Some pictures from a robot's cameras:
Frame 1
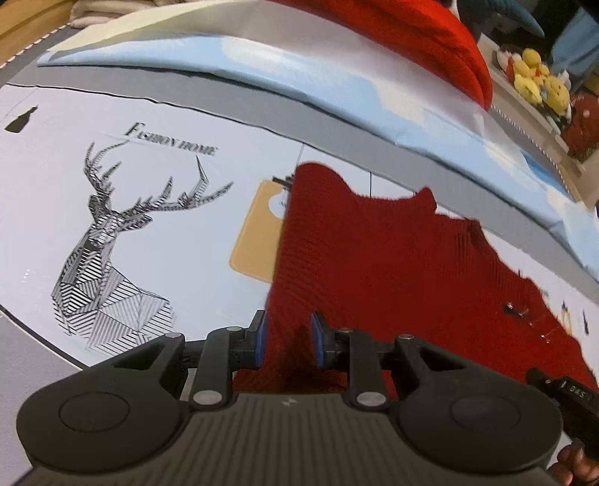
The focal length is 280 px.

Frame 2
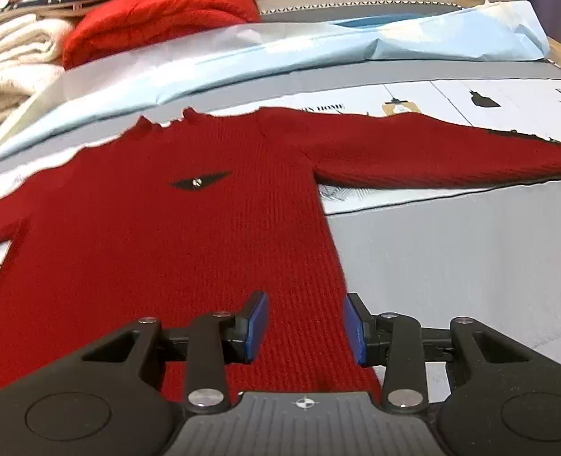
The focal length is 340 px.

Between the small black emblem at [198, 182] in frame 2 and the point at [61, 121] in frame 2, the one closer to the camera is the small black emblem at [198, 182] in frame 2.
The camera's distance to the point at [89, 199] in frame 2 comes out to 44.8 cm.
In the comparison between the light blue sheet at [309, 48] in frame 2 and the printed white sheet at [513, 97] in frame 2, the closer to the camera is the printed white sheet.
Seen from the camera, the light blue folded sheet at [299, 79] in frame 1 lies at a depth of 40.1 cm.
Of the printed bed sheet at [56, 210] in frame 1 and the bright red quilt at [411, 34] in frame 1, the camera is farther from the bright red quilt.
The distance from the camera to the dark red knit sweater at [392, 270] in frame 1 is 25.9 cm.
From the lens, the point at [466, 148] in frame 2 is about 39.7 cm away.
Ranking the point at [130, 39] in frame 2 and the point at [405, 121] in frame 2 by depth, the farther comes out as the point at [130, 39] in frame 2.
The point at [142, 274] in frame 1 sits 21.3 cm from the camera.
